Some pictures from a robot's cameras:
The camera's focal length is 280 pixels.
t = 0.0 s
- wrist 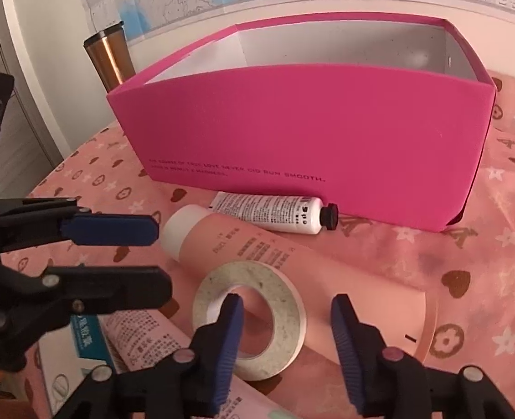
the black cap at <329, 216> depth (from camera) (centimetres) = 17.0
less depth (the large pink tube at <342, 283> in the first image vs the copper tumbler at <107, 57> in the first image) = large pink tube
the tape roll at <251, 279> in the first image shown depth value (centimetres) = 12.5
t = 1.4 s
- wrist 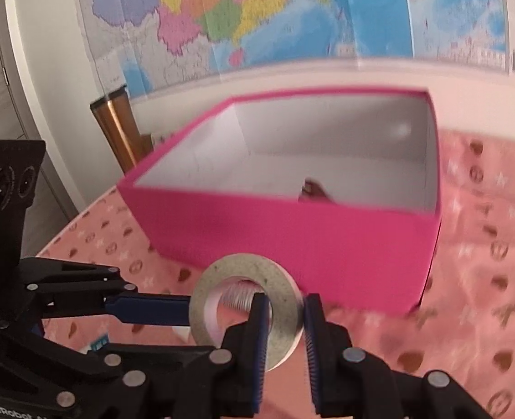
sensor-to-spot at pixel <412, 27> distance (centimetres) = 25.5
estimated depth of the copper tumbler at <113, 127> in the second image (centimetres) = 49.4
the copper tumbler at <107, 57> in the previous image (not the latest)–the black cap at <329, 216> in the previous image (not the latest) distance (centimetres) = 50.1
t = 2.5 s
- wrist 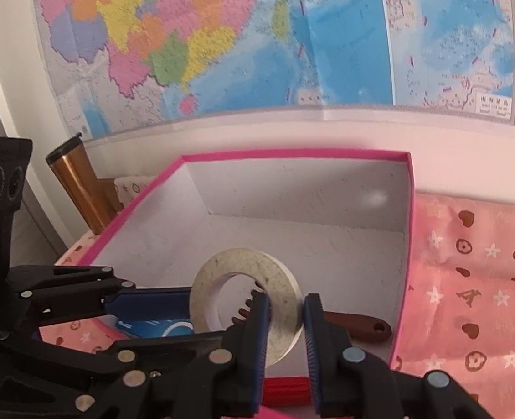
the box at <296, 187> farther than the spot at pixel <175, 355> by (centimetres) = 23.1
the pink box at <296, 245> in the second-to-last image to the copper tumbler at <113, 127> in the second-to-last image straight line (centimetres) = 47.9
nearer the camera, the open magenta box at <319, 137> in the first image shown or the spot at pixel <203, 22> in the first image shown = open magenta box at <319, 137> in the first image shown
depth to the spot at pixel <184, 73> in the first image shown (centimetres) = 30.0
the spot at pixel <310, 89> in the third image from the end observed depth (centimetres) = 13.5
